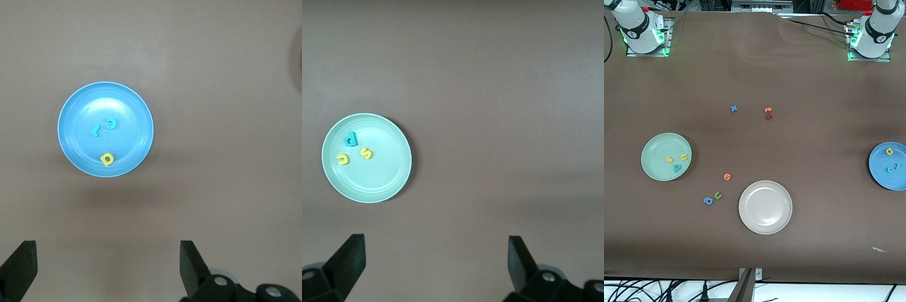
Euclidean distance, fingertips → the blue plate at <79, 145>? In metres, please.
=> The straight-line distance between the gripper tips and the blue plate at <79, 145> is 0.377 metres.
